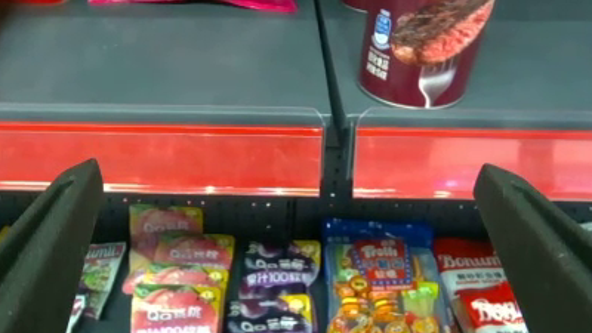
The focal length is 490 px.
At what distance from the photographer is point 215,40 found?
353 millimetres

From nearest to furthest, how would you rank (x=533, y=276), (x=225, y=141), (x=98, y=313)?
(x=533, y=276)
(x=225, y=141)
(x=98, y=313)

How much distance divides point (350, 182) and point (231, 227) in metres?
0.440

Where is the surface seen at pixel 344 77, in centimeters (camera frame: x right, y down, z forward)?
(3.0, -5.6, 32.0)

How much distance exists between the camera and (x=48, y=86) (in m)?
0.291

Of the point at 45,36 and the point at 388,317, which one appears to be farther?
the point at 388,317

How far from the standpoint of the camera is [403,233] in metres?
0.698

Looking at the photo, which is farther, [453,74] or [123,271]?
[123,271]

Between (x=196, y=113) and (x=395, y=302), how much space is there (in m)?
0.444

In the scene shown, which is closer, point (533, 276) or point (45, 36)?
point (533, 276)

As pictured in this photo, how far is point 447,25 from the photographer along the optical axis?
263mm

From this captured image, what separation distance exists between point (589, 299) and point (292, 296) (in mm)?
570

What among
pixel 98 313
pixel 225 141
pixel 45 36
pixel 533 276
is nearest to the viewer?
pixel 533 276

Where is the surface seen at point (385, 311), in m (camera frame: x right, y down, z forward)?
(0.111, 0.182, 0.611)

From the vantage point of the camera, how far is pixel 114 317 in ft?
1.973

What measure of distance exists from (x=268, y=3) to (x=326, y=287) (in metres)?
0.390

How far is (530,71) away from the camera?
33.4cm

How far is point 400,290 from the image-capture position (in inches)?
24.94

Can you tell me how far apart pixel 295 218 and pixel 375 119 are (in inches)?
17.91

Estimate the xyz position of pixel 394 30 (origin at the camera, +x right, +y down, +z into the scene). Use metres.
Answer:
(0.052, -0.073, 0.273)

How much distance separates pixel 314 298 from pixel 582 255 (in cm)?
56.5

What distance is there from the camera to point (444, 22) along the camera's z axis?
10.30 inches

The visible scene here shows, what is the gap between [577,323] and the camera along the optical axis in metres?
0.089
